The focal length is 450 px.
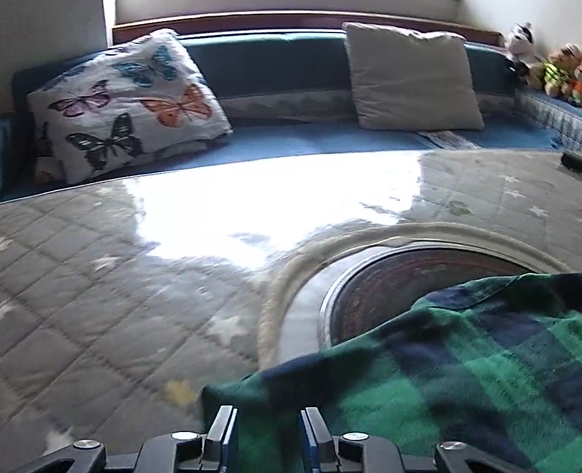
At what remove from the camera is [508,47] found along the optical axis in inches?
80.80

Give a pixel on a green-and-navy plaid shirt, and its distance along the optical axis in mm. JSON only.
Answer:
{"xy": [536, 361], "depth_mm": 244}

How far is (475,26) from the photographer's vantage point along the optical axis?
8.095ft

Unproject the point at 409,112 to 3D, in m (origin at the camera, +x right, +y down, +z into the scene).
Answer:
(0.505, -0.541, 1.824)

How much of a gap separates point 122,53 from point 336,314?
1.54 m

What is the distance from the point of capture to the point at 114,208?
0.45m

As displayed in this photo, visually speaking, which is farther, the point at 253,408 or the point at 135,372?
the point at 135,372

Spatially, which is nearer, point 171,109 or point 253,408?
point 253,408

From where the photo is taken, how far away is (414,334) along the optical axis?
0.861 ft

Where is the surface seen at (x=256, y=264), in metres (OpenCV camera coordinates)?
(-0.027, 0.023, 0.360)

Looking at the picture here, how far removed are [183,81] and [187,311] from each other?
139.8 centimetres

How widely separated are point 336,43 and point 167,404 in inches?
72.72

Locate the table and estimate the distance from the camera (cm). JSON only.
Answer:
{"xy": [73, 282], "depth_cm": 33.8}

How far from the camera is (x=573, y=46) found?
1732mm

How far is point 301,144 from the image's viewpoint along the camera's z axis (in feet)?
5.30

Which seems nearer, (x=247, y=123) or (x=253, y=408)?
(x=253, y=408)

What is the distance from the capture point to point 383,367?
0.795ft

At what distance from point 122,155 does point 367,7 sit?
1867 millimetres

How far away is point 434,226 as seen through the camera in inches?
16.68
